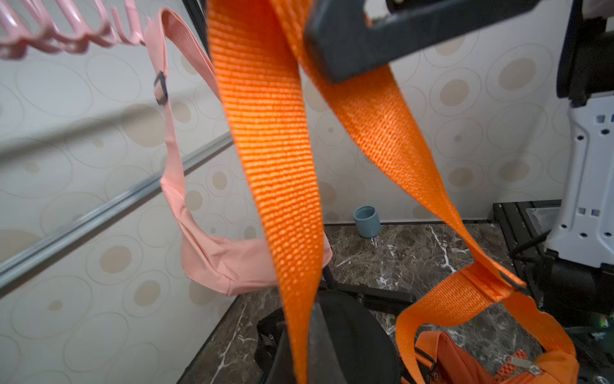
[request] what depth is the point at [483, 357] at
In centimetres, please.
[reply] 36.3 centimetres from the camera.
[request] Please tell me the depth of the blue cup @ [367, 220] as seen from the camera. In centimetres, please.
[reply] 66.0 centimetres, roughly.
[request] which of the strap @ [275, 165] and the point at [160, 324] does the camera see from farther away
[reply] It's the point at [160, 324].
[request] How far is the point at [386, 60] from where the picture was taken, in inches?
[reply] Somewhere near 2.4 inches.
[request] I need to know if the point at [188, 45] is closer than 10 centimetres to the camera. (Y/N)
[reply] N.
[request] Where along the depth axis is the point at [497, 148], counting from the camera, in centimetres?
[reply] Somewhere near 54.6 centimetres.
